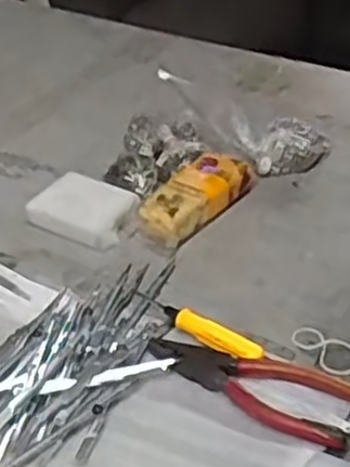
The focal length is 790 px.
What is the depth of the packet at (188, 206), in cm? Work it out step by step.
Endpoints: (145, 236), (240, 159)
True size: about 10.6 cm
Size in pixels = sqrt((240 - 145)^2 + (236 - 159)^2) = 122 px
Distance from the camera = focal length * true size / size in pixels = 790 * 10.6 / 122 = 68.6 cm
